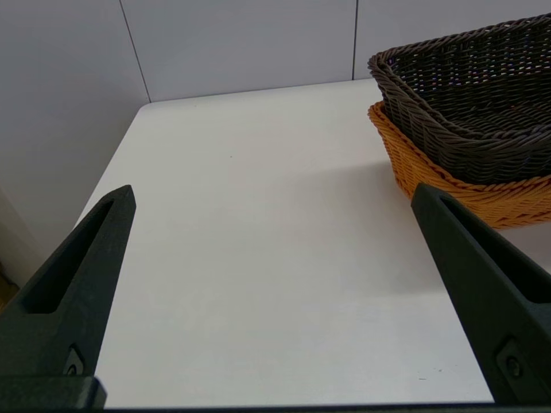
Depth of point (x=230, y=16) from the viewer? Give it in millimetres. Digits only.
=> 609
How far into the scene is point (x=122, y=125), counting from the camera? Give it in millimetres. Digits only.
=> 709
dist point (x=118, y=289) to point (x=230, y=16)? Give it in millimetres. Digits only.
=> 476
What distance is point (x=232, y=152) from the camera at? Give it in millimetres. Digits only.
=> 541
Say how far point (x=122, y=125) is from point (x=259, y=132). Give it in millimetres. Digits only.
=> 307
